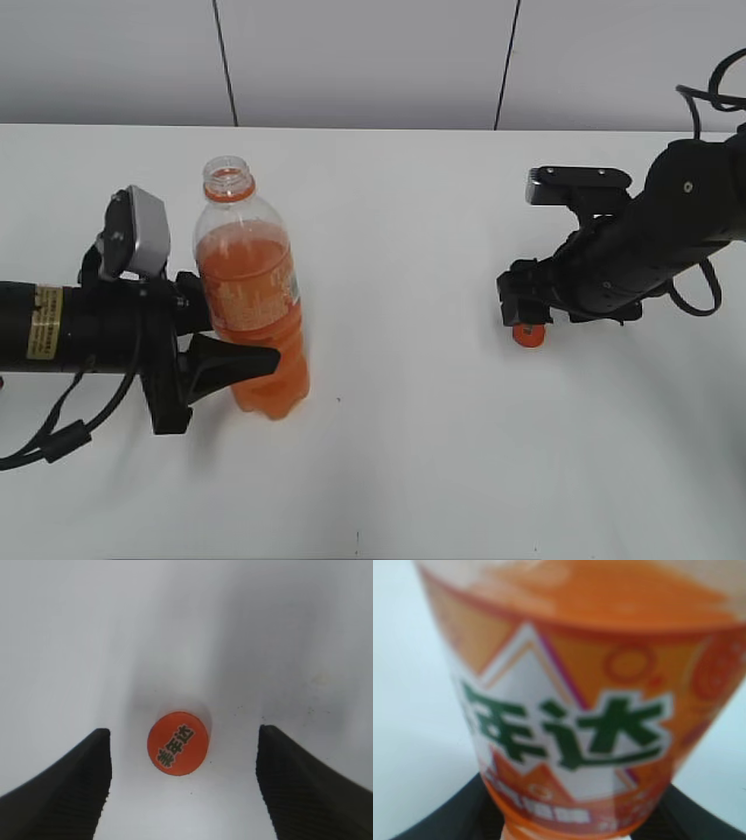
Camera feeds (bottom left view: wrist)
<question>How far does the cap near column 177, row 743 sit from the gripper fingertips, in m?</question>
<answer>That's about 0.019 m.</answer>
